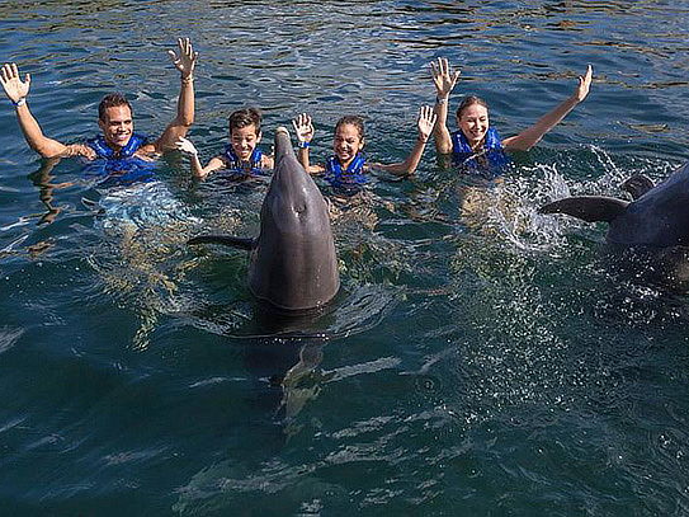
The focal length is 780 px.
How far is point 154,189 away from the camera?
896 cm

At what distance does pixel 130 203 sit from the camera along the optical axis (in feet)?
27.9

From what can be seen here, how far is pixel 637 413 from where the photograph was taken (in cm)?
517

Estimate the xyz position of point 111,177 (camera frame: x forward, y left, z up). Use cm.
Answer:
(931, 277, 96)

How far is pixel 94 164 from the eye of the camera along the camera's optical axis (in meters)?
9.49

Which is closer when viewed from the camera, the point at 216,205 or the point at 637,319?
the point at 637,319

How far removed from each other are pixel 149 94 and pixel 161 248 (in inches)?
233

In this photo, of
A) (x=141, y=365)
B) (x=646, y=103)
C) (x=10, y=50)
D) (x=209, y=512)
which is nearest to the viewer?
(x=209, y=512)

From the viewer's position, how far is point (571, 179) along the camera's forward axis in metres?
9.51

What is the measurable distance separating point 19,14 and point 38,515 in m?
17.1

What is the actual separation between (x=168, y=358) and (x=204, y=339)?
332 millimetres

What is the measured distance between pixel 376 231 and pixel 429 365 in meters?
2.59

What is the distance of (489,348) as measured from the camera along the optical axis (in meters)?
5.92

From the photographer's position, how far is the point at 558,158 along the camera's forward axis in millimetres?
10149

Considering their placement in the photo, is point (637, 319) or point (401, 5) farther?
point (401, 5)

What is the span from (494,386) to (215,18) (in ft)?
51.1

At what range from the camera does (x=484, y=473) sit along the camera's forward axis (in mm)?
4635

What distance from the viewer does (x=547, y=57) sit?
14935mm

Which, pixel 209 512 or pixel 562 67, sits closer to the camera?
pixel 209 512

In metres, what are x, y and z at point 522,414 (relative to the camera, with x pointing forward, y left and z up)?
(5.14, -1.17, -1.03)

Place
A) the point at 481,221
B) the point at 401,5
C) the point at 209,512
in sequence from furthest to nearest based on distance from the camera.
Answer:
the point at 401,5 > the point at 481,221 > the point at 209,512

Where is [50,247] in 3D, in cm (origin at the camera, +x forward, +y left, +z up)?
(771, 289, 11)

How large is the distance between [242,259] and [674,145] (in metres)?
6.56
